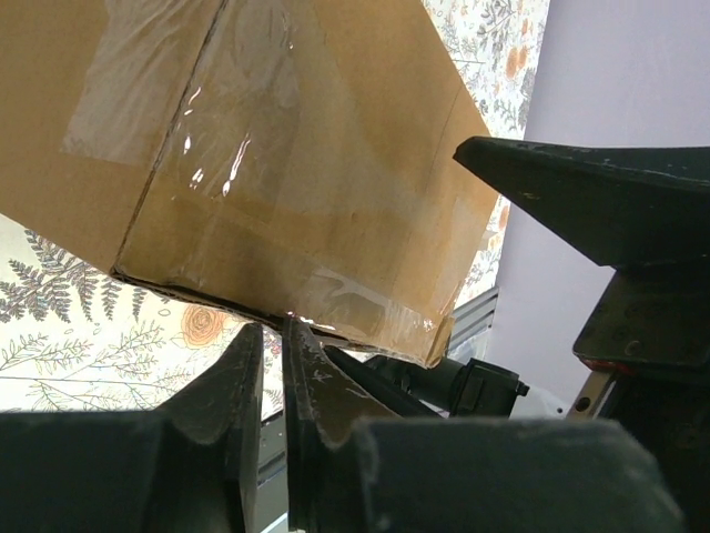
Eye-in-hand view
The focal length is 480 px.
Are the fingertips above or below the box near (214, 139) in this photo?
Below.
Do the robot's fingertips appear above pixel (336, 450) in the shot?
Yes.
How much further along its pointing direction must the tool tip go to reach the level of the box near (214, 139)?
1 cm.
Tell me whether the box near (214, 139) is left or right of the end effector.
Left.
